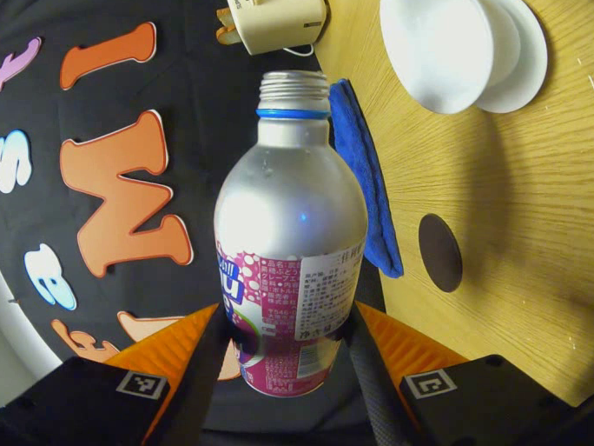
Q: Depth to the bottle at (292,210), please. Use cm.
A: 8.7
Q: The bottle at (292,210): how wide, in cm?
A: 5.6
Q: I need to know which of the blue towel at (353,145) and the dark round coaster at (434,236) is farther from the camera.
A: blue towel
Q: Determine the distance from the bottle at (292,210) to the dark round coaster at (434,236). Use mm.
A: 238
